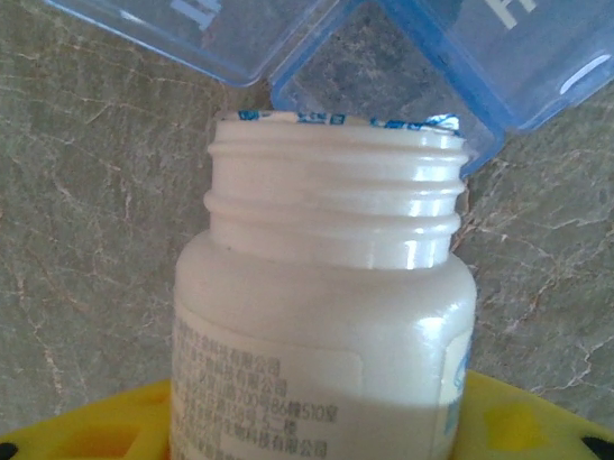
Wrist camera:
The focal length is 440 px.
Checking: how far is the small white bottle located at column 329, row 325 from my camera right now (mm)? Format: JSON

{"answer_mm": 52}

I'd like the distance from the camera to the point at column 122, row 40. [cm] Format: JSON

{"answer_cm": 10}

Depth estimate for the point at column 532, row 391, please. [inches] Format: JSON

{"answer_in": 6}

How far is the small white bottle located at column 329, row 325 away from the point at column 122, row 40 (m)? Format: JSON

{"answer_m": 0.09}

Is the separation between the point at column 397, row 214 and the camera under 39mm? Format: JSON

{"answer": false}

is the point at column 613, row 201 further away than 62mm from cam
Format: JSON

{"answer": true}

